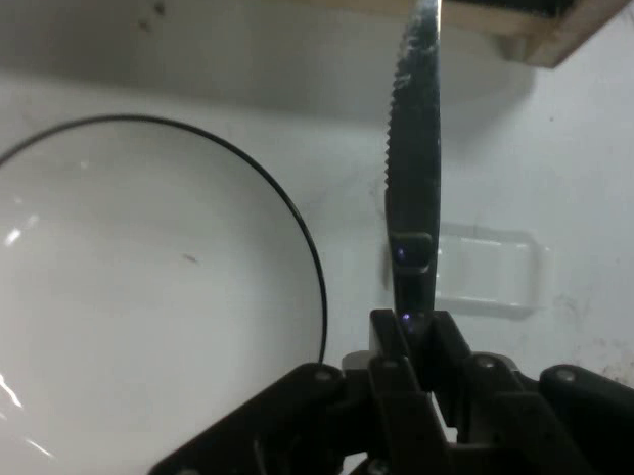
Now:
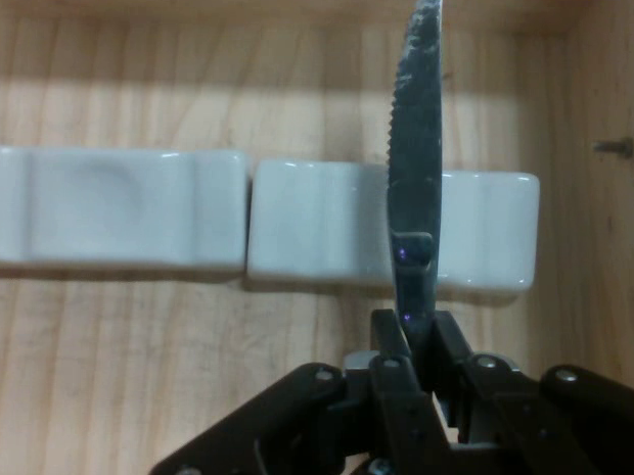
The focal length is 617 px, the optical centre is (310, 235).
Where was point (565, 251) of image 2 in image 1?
out of view
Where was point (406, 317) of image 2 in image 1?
moved
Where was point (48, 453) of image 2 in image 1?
out of view
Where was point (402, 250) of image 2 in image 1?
moved
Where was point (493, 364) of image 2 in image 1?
on the gripper
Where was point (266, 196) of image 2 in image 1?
out of view
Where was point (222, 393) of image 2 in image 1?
out of view
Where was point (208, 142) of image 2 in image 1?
out of view
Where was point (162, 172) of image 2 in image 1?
out of view
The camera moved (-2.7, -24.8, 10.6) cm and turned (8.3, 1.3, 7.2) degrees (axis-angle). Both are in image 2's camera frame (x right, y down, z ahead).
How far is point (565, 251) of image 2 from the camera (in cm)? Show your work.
Same point in image 1: out of view, so can't triangulate
Estimated depth ≈ 24.8 cm
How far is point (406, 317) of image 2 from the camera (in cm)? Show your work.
Same point in image 1: it moved, so can't triangulate
Estimated depth ≈ 17.7 cm
